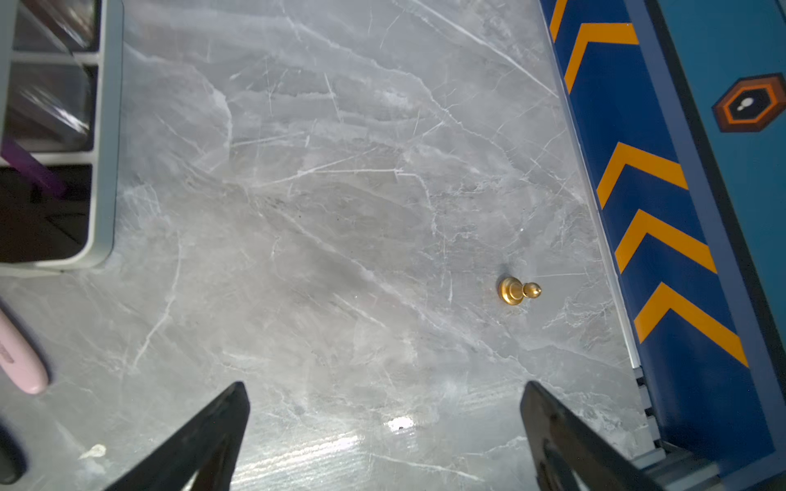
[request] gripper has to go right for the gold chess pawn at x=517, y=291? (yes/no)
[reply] Yes
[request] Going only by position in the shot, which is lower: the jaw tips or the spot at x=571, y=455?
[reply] The spot at x=571, y=455 is lower in the shot.
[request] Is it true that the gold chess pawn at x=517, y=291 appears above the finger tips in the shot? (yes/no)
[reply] Yes.
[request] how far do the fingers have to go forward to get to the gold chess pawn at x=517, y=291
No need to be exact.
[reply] It's 15 centimetres.
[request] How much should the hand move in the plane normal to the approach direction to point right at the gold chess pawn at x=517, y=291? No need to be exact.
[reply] It's 12 centimetres to the right and 7 centimetres down.
